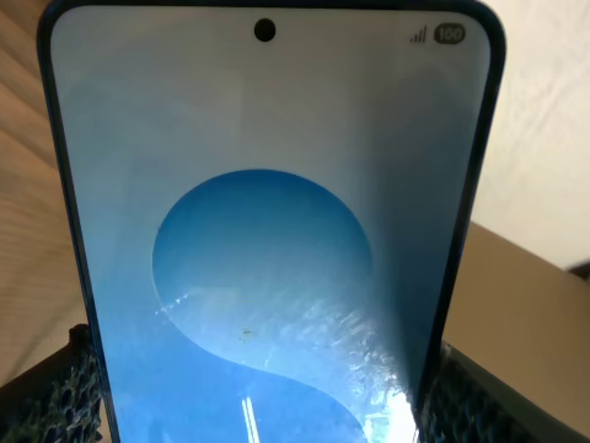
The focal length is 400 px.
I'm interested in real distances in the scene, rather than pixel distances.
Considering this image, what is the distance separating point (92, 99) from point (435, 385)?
0.296ft

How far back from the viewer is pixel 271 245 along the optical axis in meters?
0.079

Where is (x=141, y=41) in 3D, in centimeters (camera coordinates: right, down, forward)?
(-2.6, -3.0, 6.5)

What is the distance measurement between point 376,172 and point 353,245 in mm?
15

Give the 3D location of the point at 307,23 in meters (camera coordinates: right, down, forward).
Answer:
(0.002, -0.032, 0.065)

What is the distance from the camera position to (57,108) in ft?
0.225

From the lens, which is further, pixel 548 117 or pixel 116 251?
pixel 548 117

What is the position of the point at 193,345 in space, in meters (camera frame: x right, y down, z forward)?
(-0.023, 0.028, 0.088)

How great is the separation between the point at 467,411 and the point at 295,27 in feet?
0.249

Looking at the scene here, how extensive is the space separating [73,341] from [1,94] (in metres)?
0.113

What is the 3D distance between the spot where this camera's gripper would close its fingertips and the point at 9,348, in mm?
196

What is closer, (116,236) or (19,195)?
(116,236)

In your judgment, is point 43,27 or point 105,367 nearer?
point 43,27

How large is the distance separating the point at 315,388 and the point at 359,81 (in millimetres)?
66

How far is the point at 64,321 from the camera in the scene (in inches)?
9.29

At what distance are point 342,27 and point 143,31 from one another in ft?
0.108

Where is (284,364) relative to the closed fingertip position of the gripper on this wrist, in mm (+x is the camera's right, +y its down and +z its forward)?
(5, -2, -5)

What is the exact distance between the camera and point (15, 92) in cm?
14.6

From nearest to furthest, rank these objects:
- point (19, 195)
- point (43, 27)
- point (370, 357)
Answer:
point (43, 27)
point (370, 357)
point (19, 195)

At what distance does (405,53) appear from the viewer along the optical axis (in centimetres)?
6.7

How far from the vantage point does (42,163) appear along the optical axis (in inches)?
6.73

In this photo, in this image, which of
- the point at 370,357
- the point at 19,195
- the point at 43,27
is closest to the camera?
the point at 43,27

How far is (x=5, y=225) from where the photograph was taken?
0.171 m

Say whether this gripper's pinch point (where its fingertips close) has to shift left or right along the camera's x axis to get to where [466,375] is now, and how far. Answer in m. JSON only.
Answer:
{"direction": "right", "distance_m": 0.040}

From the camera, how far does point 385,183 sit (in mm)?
75

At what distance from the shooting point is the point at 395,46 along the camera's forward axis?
0.066 meters

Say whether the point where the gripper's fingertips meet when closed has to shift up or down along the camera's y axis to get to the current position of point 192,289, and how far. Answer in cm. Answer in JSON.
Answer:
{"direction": "up", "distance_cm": 1.9}
